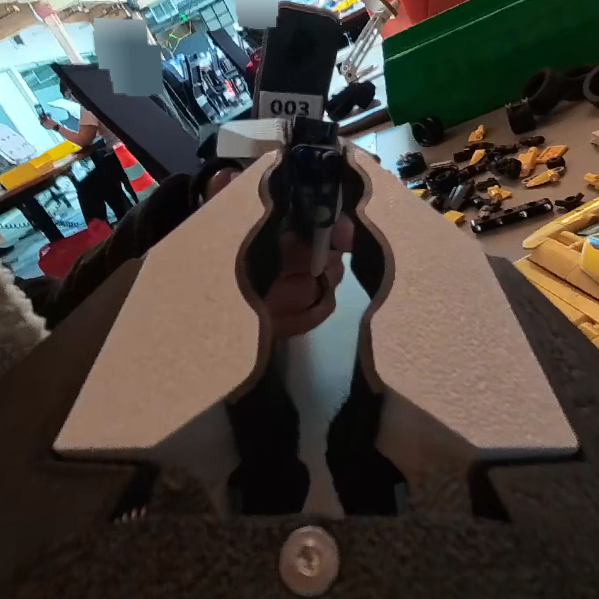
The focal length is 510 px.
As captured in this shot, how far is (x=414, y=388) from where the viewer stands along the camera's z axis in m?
0.073

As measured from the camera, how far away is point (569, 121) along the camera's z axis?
16.89 inches

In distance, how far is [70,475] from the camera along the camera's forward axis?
0.219 ft

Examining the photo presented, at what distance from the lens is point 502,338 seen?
7.9 cm

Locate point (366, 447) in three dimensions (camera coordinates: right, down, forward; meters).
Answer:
(0.031, 0.065, 0.251)

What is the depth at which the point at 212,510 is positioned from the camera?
0.064 metres

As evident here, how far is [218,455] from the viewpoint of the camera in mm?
76

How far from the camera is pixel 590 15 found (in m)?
0.462

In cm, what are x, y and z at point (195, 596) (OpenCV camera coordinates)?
(-1.0, 2.7, 5.3)

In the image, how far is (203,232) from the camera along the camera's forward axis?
0.333 ft

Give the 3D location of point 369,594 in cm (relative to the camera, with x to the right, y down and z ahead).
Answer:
(0.7, 2.6, 5.3)

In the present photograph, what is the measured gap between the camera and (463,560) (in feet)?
0.178
